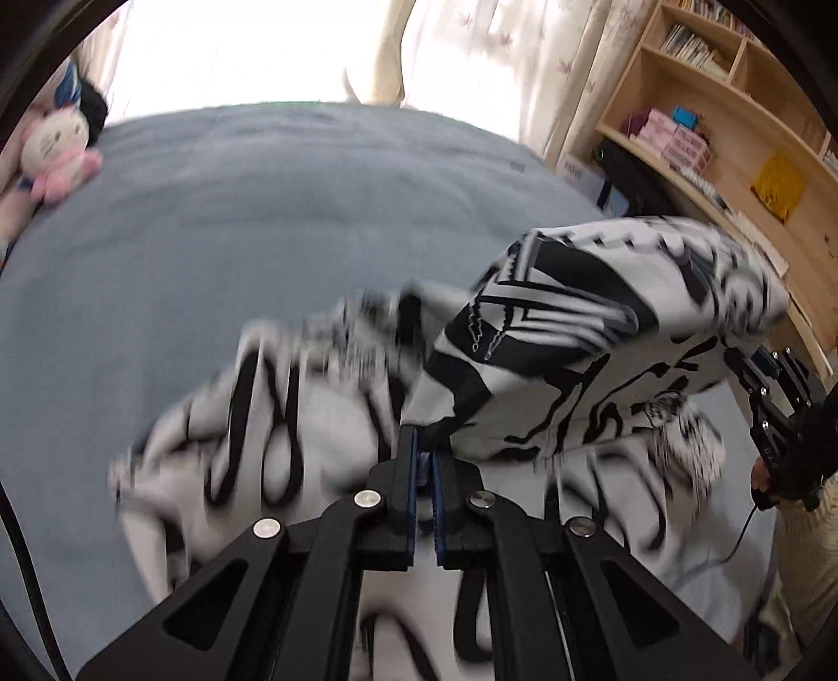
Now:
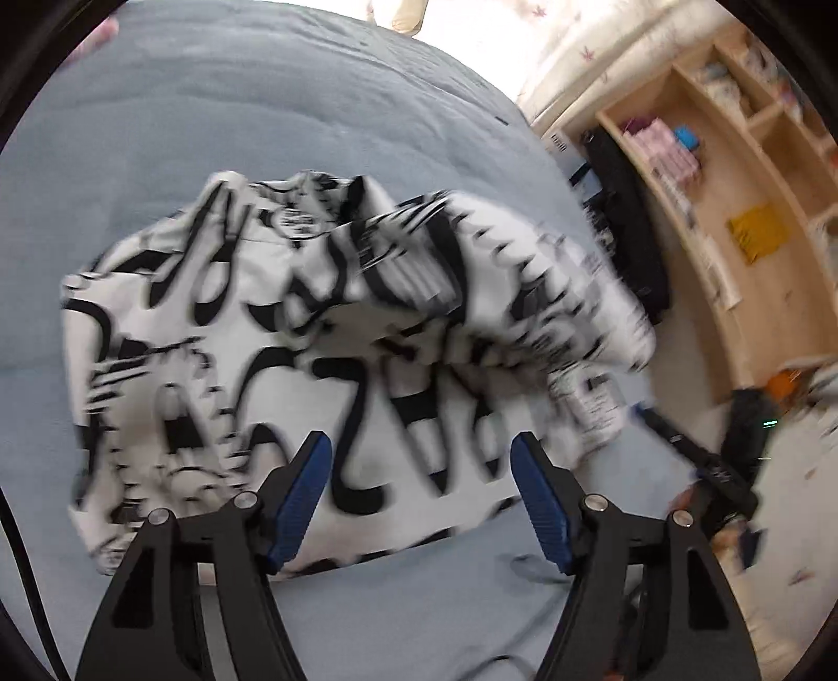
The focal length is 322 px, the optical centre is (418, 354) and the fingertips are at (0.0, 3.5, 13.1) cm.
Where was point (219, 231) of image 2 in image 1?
[269, 402]
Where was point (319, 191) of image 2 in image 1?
[366, 313]
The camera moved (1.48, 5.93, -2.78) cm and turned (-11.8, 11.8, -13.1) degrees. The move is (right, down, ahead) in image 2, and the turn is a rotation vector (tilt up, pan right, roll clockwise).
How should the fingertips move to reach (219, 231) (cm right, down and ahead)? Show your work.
Match in image 1: (269, 402)
Lens distortion: too large to triangulate
Depth ≈ 20.3 cm
Right of the camera ≈ -15.6 cm
Down from the camera ≈ -9.6 cm
From the fingertips = (right, down, depth) - fingertips = (-15.6, -9.6, 20.3) - (0.0, 3.5, 13.1) = (-15.6, -13.1, 7.2) cm
Is that point where the fingertips would close? no
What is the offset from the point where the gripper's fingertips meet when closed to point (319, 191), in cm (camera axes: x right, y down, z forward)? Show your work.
Match in image 1: (366, 313)
Lens distortion: too large to triangulate
Depth ≈ 27.6 cm
Right of the camera ≈ -9.8 cm
Down from the camera ≈ -16.0 cm
From the fingertips = (right, down, depth) - fingertips = (-9.8, -16.0, 27.6) - (0.0, 3.5, 13.1) = (-9.8, -19.5, 14.5) cm
Is that point where the fingertips would close? no
